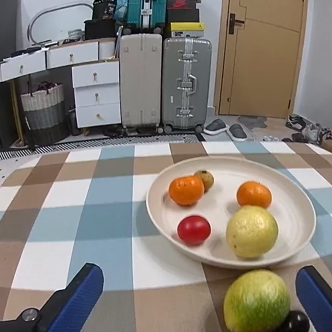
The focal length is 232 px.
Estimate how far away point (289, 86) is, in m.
2.31
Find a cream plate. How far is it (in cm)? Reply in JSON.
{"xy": [299, 196], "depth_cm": 29.8}
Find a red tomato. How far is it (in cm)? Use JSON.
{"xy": [193, 229], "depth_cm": 24.0}
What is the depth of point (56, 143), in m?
1.66
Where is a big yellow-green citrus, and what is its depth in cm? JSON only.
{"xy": [251, 231], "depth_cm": 21.7}
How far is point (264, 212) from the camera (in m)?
0.23
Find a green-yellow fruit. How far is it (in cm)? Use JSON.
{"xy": [256, 302], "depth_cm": 15.4}
